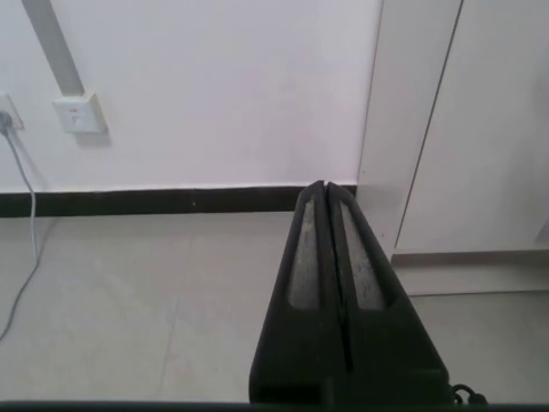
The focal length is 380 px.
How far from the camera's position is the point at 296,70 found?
2.235 feet

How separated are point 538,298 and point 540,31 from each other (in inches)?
21.89

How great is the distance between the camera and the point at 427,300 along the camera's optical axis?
0.717 meters

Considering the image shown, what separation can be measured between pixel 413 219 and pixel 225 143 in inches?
15.83

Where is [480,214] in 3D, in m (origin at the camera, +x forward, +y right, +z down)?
(0.577, 0.328, 0.014)

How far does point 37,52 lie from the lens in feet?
2.134

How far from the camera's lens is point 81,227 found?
2.777ft

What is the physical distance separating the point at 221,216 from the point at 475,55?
1.990ft

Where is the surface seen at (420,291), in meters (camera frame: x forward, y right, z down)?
(0.722, 0.288, 0.169)

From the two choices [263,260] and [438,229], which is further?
[263,260]

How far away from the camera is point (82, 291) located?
2.402ft

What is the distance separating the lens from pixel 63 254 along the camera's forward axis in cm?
79.4

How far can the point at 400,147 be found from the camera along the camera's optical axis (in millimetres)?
546

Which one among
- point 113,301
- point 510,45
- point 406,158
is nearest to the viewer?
point 510,45

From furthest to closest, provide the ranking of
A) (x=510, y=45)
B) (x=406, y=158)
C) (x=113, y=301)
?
(x=113, y=301), (x=406, y=158), (x=510, y=45)

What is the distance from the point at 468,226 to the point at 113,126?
0.673 m

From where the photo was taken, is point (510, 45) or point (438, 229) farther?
point (438, 229)

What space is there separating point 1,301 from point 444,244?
817 mm

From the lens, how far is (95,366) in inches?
24.74

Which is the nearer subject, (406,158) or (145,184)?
(406,158)

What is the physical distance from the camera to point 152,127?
0.745m

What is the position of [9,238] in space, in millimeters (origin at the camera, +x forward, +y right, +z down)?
(825, -571, 71)

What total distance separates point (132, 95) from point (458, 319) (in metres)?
0.742
